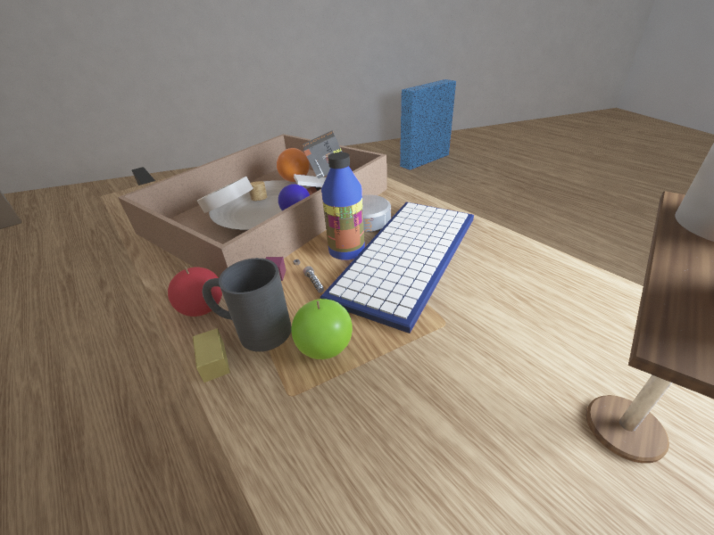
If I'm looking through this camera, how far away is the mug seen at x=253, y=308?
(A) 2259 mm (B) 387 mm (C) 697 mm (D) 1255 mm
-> B
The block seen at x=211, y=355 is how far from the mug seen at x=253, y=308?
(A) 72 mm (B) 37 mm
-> A
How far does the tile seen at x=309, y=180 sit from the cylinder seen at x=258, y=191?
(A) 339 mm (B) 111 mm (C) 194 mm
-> B
